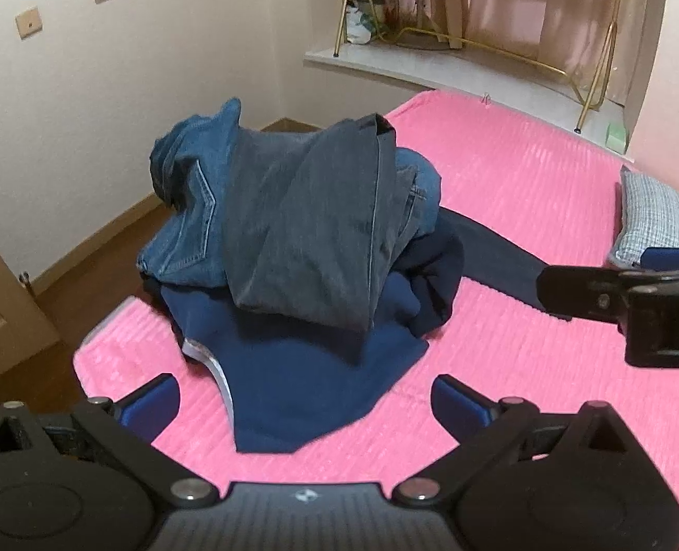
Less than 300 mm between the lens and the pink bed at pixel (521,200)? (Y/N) N
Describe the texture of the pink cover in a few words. Ribbed, with raised parallel lines
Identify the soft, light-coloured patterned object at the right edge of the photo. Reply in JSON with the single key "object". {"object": "pillow"}
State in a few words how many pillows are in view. One pillow
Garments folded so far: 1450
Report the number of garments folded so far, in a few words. 1450 garments
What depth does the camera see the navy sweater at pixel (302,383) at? About 461 mm from the camera.
